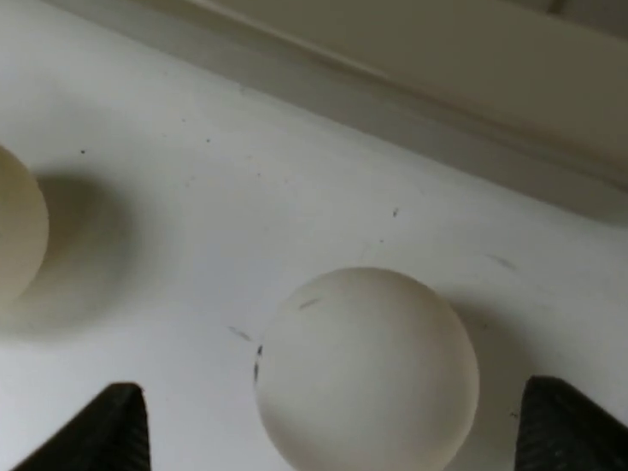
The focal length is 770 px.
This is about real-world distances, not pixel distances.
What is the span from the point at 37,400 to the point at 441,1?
0.405ft

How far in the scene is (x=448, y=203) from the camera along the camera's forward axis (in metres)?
0.172

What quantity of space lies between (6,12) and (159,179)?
0.063 m

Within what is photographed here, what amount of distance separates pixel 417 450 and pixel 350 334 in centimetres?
2.1

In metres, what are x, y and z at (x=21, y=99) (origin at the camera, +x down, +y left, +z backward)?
(-0.033, 0.071, -0.187)

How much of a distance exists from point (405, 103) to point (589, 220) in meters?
0.096

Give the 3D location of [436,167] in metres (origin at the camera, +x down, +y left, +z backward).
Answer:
(-0.015, -0.027, -0.174)

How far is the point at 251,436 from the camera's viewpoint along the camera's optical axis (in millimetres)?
158

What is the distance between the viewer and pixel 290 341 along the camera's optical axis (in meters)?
0.132

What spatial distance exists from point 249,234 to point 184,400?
0.038 meters

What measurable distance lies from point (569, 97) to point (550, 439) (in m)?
0.047

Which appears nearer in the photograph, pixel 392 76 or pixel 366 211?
pixel 392 76

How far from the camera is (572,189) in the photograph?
156mm

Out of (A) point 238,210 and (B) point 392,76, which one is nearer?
(B) point 392,76

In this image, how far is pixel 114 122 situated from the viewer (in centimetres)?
18.3

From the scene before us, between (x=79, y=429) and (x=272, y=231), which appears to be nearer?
(x=79, y=429)

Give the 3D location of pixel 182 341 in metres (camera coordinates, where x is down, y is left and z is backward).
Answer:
(0.023, 0.028, -0.165)

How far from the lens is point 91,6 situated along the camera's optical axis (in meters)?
0.175

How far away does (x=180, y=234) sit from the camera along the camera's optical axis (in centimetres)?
17.3

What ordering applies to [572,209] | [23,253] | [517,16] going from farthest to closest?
[572,209], [23,253], [517,16]

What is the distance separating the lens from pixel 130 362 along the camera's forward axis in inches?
6.48

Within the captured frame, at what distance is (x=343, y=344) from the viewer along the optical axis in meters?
0.125

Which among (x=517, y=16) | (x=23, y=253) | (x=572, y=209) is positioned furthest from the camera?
(x=572, y=209)
